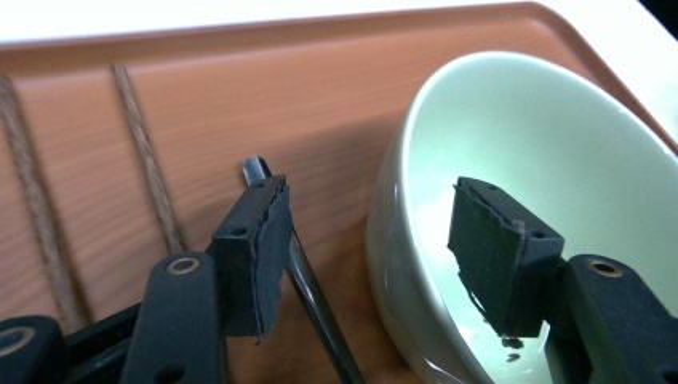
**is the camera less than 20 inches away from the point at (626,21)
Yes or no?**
Yes.

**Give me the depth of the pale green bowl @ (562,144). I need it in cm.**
Estimated at 13.3 centimetres.

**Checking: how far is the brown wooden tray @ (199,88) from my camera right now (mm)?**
Around 144 millimetres.

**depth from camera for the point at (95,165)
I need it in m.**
0.117 metres.

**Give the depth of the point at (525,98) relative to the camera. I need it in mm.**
Somewhere near 129 millimetres.

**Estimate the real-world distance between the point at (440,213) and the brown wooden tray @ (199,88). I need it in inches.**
Roughly 4.5 inches in a straight line.

